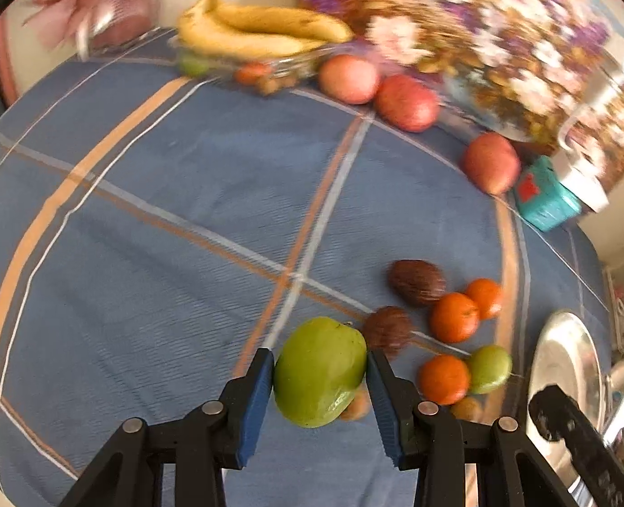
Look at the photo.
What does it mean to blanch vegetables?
Boil briefly, then chill quickly.
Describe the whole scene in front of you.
My two dark gripper fingers are around a green, oval fruit above a table with a blue striped and checked covering. Small orange fruits, wrinkled brown items and a smaller green fruit lie nearby, with a shiny metal dish at the right. Towards the back are bananas, some reddish round fruits and a floral-patterned area.
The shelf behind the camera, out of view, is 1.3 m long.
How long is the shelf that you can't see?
The shelf is 1.3 m long.
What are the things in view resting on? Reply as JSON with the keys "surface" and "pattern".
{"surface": "table with a blue covering", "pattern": "crossing orange and white stripes"}
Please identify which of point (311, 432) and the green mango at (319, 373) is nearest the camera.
The green mango at (319, 373).
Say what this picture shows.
It shows a gripper at a green fruit over a table scattered with various fruits and other small items.
